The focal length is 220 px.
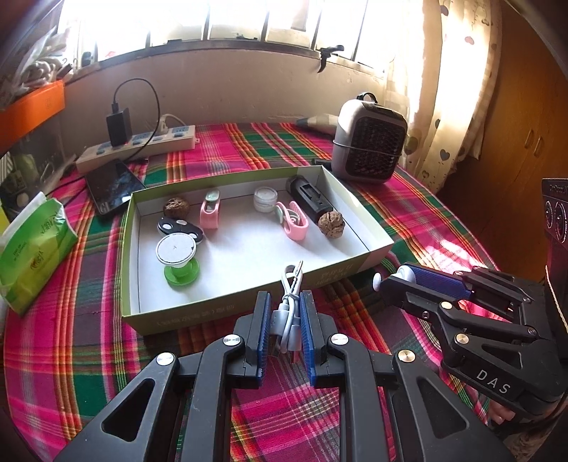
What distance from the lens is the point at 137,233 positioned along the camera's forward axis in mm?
191

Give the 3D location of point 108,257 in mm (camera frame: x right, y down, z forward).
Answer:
(-181, 16, 173)

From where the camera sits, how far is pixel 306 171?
276 millimetres

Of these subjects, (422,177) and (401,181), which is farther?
(422,177)

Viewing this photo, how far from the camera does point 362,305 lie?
0.185 metres

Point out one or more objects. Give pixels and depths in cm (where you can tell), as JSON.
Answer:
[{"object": "phone", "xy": [114, 185], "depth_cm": 23.7}, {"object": "grey heater", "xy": [369, 142], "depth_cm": 28.0}, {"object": "green tissue pack", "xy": [32, 245]}, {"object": "small jar", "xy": [265, 199], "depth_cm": 23.7}, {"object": "green-sided box", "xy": [227, 306], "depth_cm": 14.6}, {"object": "power strip", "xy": [172, 144], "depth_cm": 32.3}]

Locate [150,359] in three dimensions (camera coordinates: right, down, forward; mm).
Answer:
(-100, 88, 124)

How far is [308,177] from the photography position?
0.936 feet

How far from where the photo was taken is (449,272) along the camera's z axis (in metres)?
0.232

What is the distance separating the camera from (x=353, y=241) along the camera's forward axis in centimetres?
23.9

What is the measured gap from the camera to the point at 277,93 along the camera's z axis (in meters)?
0.475

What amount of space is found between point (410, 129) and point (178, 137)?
0.506 meters

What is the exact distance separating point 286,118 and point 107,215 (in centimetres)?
50.8

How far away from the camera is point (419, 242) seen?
262 millimetres

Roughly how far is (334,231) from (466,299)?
0.144 meters

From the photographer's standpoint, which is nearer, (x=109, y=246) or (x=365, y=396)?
(x=365, y=396)

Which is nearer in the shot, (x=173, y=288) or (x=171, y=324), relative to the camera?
(x=171, y=324)

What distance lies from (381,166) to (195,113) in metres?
0.437
